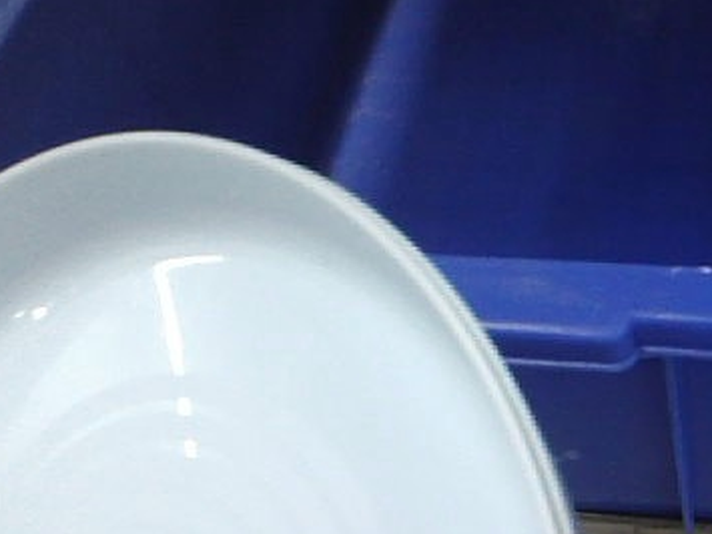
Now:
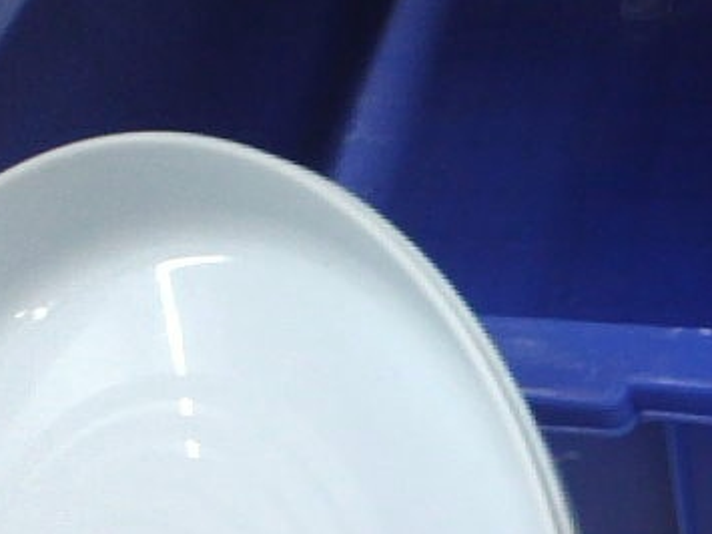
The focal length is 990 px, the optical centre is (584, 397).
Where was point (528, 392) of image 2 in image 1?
[536, 327]
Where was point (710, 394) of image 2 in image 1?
[709, 327]
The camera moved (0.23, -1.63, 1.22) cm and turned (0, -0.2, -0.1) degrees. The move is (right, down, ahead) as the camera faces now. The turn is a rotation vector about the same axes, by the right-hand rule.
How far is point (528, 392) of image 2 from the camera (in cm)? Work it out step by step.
In image 1: (536, 327)
Lens distortion: small
With the camera's turn undone = (536, 327) rotated by (0, 0.2, 0.1) degrees = (540, 327)
Disparity in y = 327 - 392 = -65 px
Pixels from centre = 327 - 397 = -70 px
Depth = (focal length × move down - pixels from centre × move ahead) / disparity = (990 × (-1.63) - (-70) × 1.22) / (-65) = (-1613.7 - (-85.4)) / (-65) = -1528.3 / (-65) = 23.5 cm
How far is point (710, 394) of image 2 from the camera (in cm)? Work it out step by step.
In image 1: (709, 327)
Lens distortion: small
With the camera's turn undone = (709, 327) rotated by (0, 0.2, 0.1) degrees = (713, 327)
Disparity in y = 327 - 394 = -67 px
Pixels from centre = 327 - 397 = -70 px
Depth = (focal length × move down - pixels from centre × move ahead) / disparity = (990 × (-1.63) - (-70) × 1.22) / (-67) = (-1613.7 - (-85.4)) / (-67) = -1528.3 / (-67) = 22.8 cm
